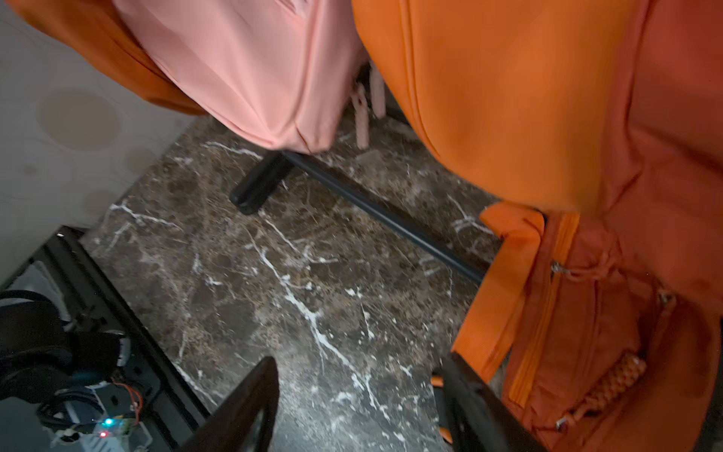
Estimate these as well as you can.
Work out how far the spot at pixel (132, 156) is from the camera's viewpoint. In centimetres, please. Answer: approximately 53.9 centimetres
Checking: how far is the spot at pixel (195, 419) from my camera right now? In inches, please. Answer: approximately 12.7 inches
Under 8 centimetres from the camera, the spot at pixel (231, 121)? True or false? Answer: false
